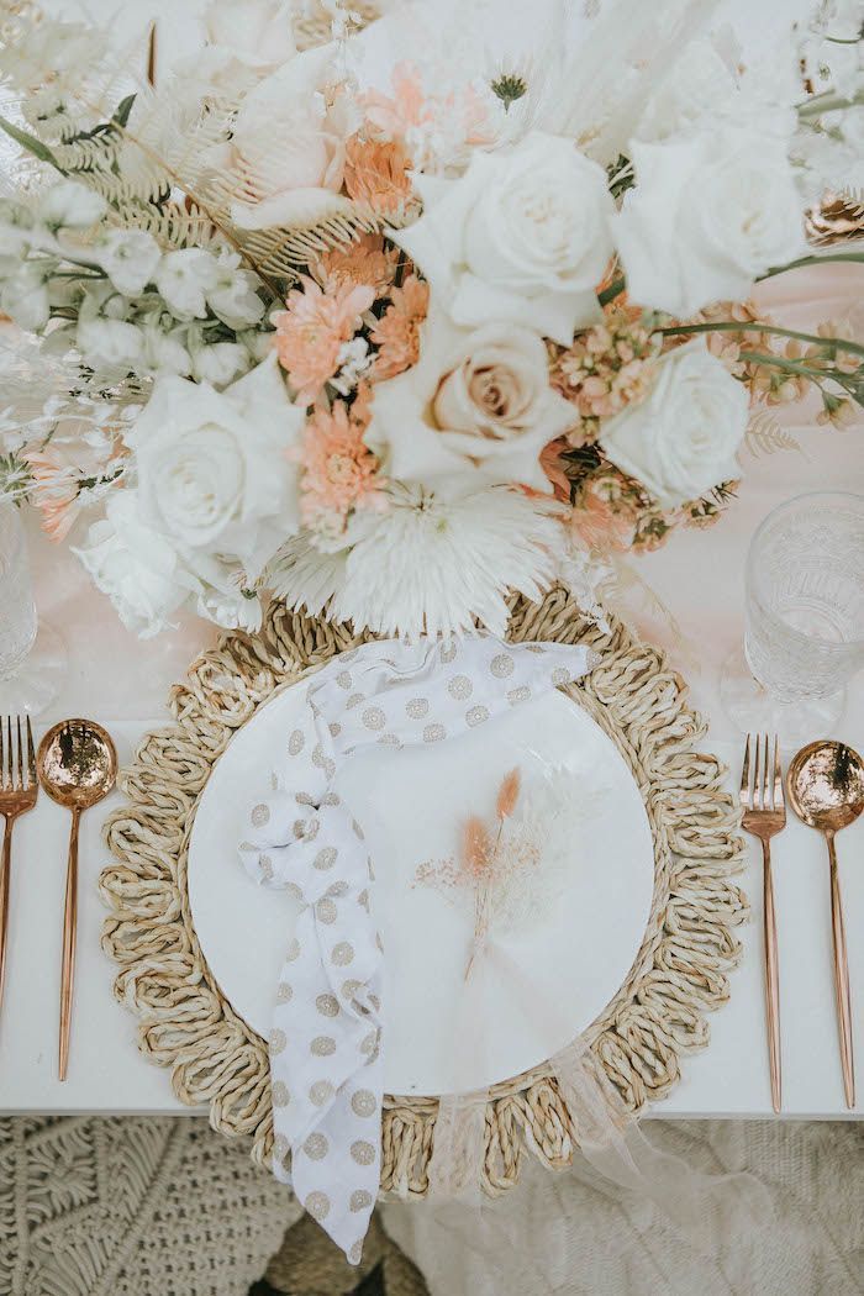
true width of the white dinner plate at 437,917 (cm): 26.6
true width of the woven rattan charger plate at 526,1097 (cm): 36.8
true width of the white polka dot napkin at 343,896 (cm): 7.4
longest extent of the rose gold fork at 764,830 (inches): 8.7
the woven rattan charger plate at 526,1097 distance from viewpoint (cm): 80.6
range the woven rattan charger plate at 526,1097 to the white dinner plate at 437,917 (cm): 11.3
